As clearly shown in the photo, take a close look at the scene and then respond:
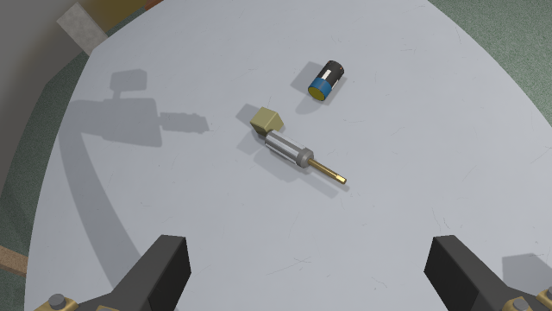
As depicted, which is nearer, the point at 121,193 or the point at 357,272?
the point at 357,272

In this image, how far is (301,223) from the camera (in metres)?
0.29

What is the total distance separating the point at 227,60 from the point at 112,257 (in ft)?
1.23

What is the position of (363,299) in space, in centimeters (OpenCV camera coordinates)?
(7.8, 12.8, 22.6)

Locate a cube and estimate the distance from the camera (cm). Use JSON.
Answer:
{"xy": [266, 121], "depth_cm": 33.7}

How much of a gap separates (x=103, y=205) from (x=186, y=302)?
0.799 feet

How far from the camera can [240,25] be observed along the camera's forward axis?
1.755 ft

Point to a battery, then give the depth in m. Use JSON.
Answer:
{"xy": [326, 80], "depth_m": 0.341}

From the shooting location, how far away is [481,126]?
0.26m

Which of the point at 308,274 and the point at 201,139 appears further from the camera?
the point at 201,139

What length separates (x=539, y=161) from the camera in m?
0.21

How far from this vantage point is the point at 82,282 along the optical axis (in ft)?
1.14

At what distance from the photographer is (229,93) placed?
0.43 meters

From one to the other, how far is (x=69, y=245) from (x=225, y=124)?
36.0cm

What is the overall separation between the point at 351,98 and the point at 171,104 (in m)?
0.31

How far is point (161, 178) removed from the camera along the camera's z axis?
0.39 m

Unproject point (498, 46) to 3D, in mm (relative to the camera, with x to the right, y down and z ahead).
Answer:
(1328, -652, 1267)

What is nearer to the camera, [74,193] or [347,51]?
[347,51]

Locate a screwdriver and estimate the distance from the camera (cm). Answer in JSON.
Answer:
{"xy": [297, 154], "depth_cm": 30.3}

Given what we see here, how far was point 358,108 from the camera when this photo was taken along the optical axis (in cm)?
33.2
